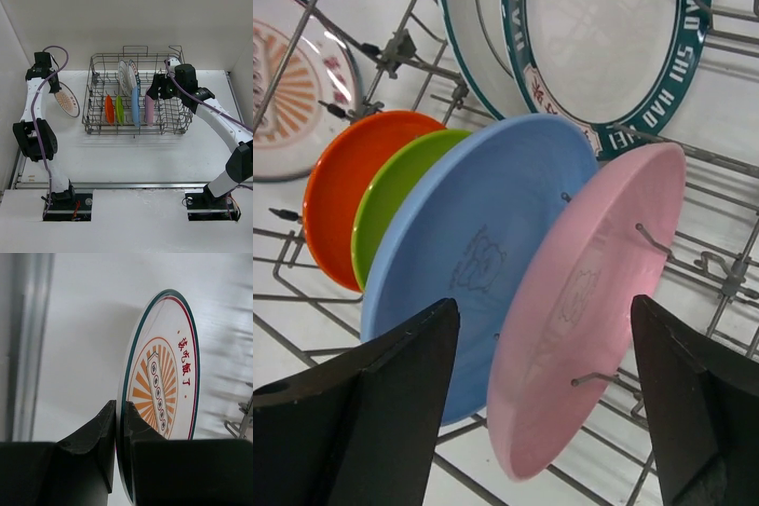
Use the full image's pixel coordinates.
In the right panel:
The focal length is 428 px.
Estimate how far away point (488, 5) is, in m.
0.240
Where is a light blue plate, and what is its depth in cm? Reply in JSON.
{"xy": [471, 247], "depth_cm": 24.2}
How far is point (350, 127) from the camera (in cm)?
28.7
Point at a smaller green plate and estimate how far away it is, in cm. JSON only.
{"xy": [390, 199], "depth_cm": 27.3}
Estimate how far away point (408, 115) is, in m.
0.317
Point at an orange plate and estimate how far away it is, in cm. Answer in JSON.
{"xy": [336, 182], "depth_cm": 29.3}
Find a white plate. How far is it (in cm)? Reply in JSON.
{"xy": [471, 42], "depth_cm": 24.6}
